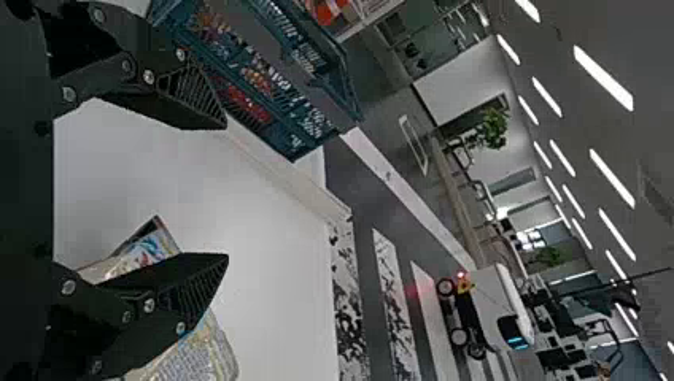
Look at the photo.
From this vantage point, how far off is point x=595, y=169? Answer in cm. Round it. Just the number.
658

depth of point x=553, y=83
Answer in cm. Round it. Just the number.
647

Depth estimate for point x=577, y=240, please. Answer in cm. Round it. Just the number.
1151

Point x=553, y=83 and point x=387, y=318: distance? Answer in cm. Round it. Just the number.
622

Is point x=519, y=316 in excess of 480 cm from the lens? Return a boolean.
False

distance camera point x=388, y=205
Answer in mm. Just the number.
3529

